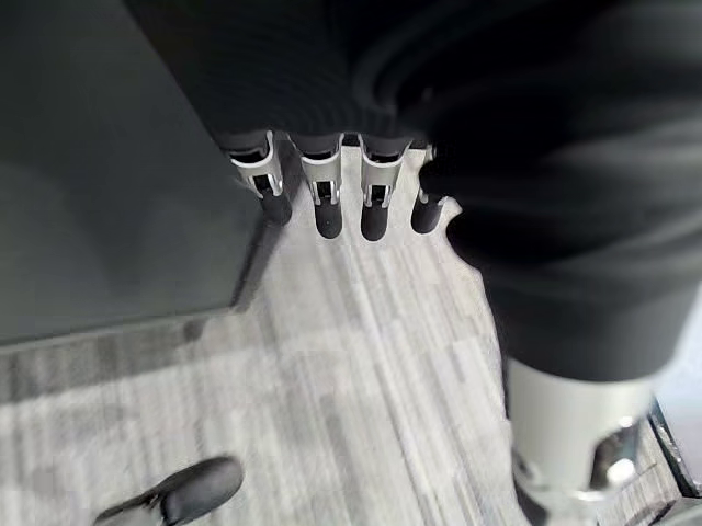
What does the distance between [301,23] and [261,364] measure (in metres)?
0.614

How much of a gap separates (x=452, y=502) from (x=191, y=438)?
53.1 cm

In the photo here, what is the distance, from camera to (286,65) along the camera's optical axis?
0.198ft

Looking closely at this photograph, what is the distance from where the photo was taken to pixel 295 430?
601 mm

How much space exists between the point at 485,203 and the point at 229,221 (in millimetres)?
200

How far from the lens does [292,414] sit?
60.9cm

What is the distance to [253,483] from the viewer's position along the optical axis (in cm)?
53.8

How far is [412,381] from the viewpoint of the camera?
2.537 ft

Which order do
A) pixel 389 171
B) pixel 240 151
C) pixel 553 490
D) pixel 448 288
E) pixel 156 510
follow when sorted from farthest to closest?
pixel 448 288 → pixel 156 510 → pixel 389 171 → pixel 240 151 → pixel 553 490

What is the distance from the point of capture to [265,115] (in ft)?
0.247

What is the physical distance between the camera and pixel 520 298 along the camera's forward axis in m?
0.066

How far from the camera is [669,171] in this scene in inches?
1.77

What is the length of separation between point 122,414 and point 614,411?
1.936ft

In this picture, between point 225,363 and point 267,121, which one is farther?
point 225,363

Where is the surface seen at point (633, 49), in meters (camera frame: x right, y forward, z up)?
(0.032, 0.039, 0.027)

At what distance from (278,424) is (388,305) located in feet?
1.210

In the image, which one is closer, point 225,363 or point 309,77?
point 309,77

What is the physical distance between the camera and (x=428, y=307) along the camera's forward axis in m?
0.887

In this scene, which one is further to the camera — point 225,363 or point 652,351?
point 225,363

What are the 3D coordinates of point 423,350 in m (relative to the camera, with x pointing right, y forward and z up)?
(0.157, 0.824, -0.159)

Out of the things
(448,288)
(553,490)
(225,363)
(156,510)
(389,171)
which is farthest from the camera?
(448,288)

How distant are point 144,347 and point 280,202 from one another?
50.0 cm

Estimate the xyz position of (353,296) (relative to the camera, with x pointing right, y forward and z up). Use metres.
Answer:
(-0.011, 0.782, -0.028)
